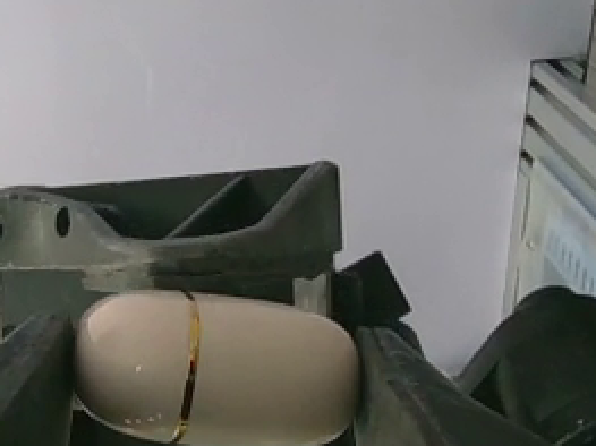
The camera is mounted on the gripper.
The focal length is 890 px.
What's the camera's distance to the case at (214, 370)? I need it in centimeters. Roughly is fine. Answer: Looks like 13 cm.
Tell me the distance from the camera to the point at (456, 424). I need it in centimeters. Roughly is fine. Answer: Around 10 cm.
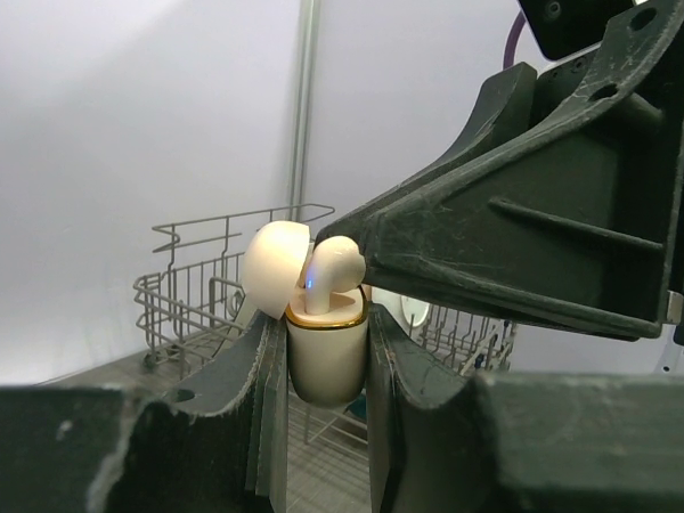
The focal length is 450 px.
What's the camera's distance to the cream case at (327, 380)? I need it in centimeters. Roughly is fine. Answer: Looks like 12 cm.
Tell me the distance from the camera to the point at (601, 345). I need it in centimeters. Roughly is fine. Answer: Around 77 cm.
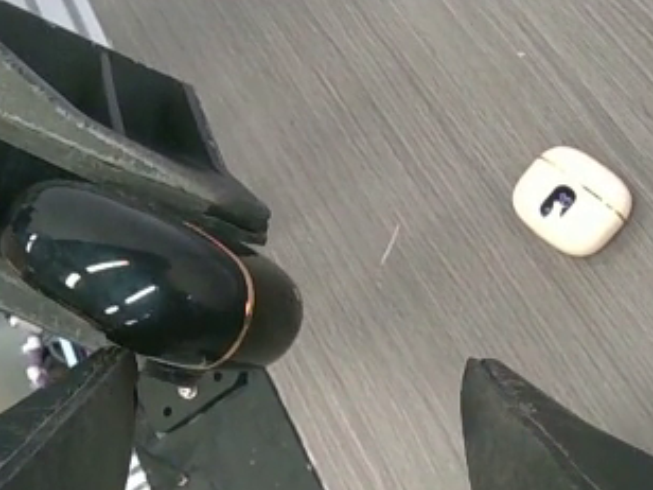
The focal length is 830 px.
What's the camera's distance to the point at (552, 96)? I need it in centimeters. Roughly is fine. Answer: Looks like 44 cm.
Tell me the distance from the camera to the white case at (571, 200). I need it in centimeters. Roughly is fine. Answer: Around 40 cm.
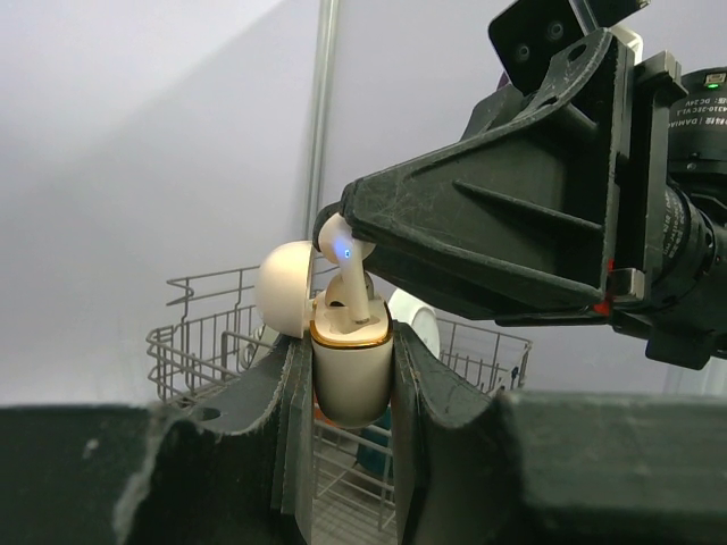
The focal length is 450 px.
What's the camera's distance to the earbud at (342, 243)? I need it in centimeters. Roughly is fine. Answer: Looks like 12 cm.
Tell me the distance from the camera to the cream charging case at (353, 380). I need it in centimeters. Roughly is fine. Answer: Around 11 cm.
